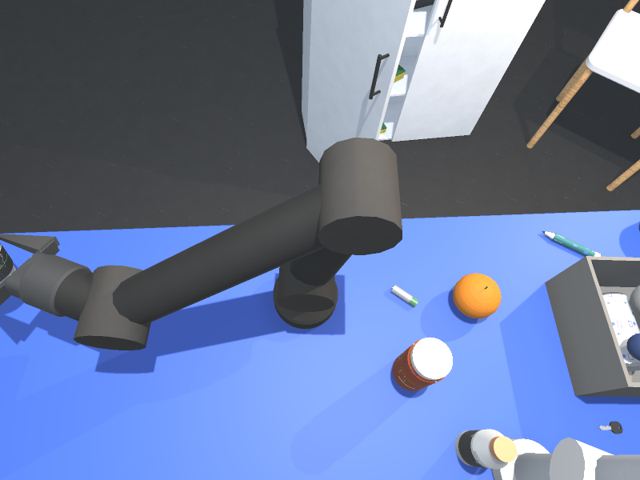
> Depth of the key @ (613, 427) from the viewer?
64.0 cm.
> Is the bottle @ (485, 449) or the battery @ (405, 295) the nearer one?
The bottle.
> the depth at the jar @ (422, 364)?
54.8 cm.
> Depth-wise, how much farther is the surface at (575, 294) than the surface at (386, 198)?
28.8 cm.
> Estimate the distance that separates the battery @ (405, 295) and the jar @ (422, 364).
17.8 cm.
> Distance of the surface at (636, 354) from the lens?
60.5 cm.
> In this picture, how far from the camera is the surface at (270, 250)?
42.6 cm.
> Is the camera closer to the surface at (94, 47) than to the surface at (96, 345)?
No.
